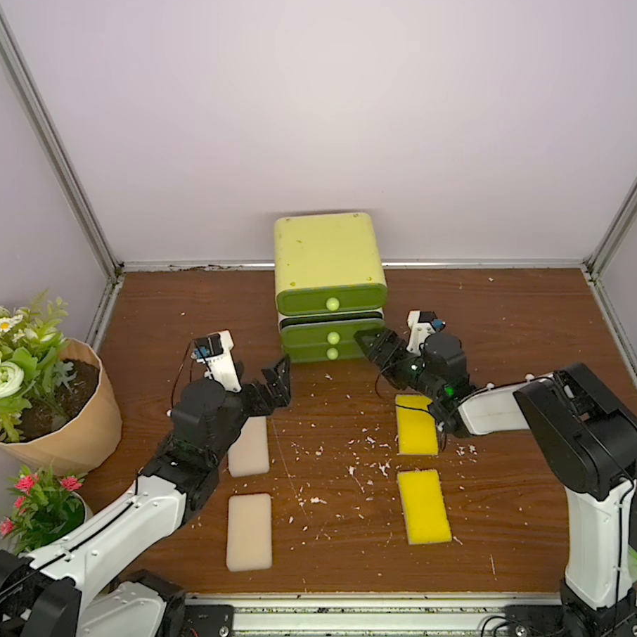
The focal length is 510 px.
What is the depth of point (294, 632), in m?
0.763
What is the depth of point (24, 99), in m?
0.912
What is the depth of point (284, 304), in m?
0.912
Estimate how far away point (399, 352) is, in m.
0.896
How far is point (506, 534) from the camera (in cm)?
83.9
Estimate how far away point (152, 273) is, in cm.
126.6
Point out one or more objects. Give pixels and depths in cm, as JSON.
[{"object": "aluminium front rail", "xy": [275, 635], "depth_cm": 76.3}, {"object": "tan paper flower pot", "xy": [89, 439], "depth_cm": 79.2}]
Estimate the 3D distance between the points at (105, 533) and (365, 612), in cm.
46.0
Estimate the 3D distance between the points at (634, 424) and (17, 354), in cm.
77.6
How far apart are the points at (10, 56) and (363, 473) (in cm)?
93.6
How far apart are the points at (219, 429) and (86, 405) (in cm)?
27.5
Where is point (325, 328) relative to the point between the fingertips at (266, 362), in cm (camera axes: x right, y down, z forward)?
9.8, -5.2, 11.1
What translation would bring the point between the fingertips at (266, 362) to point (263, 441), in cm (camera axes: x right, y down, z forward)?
-1.6, 15.4, 9.0
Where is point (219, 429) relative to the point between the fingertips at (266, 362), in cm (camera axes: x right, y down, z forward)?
-3.9, 7.0, -18.0
